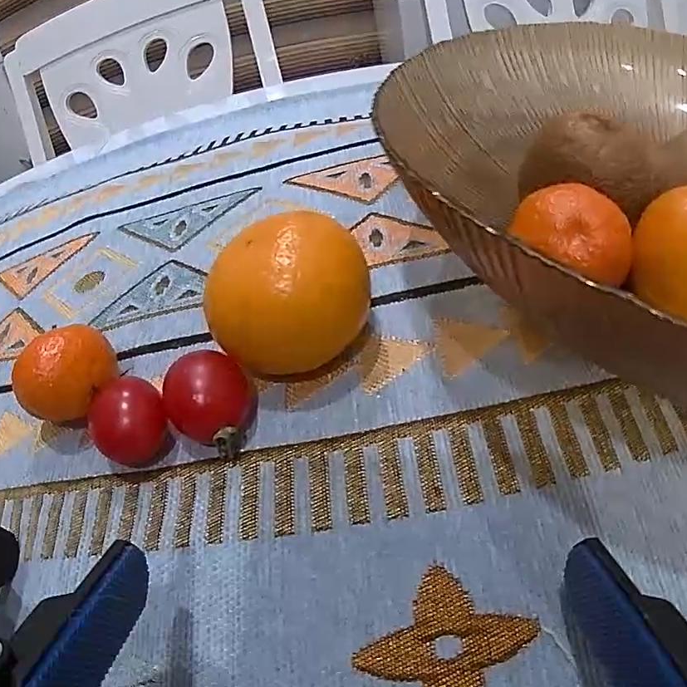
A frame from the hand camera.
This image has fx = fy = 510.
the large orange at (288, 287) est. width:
5.4cm.
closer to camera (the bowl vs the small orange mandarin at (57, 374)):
The small orange mandarin.
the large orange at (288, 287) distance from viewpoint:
14.8cm.
